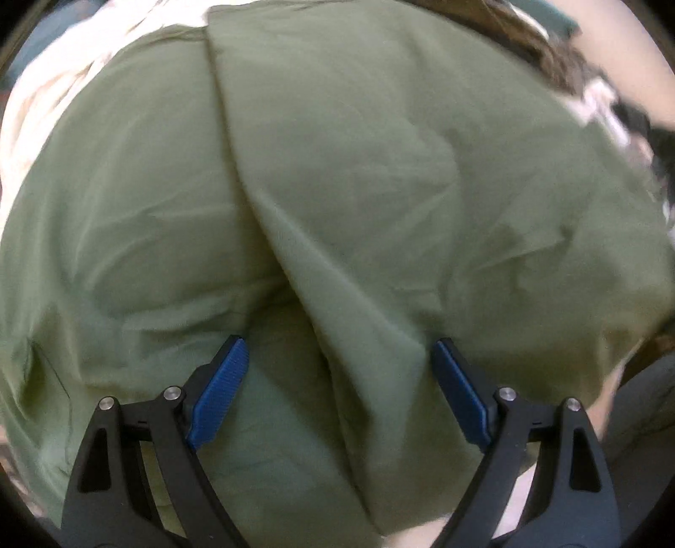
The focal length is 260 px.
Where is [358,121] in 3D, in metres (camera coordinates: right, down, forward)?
(0.010, -0.077, 0.116)

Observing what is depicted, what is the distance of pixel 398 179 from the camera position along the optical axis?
113 millimetres

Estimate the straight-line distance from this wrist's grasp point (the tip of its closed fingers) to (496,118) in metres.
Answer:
0.177

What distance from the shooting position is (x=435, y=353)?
107mm

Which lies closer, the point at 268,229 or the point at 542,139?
the point at 268,229

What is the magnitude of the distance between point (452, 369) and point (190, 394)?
0.097m

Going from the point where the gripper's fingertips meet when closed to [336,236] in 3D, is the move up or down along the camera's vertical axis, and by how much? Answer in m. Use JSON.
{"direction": "up", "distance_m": 0.049}

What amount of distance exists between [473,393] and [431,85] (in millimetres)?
173

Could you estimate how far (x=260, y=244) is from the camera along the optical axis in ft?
0.351

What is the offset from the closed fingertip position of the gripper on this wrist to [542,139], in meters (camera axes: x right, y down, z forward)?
(0.157, -0.137, 0.004)

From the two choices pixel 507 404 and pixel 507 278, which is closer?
pixel 507 404

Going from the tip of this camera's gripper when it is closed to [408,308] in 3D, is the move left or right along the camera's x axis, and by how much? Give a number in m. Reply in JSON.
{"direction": "right", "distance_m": 0.031}

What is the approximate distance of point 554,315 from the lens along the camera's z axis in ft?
0.343

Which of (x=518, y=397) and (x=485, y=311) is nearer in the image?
(x=518, y=397)

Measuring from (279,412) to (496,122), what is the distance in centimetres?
21.2

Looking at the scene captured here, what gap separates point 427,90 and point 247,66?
4.56 inches

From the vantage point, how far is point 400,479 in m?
0.090

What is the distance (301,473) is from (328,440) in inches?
0.85

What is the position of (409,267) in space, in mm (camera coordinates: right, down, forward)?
(31, -2, 113)

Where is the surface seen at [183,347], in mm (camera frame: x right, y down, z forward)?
(-70, 34, 98)

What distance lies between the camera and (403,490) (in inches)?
3.46

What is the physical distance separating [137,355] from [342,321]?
100mm

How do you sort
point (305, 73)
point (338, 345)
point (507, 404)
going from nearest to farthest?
point (507, 404)
point (338, 345)
point (305, 73)

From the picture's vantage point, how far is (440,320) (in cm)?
11.3

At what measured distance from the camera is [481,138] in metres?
0.125

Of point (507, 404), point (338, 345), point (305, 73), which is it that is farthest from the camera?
point (305, 73)

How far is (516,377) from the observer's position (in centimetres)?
10.4
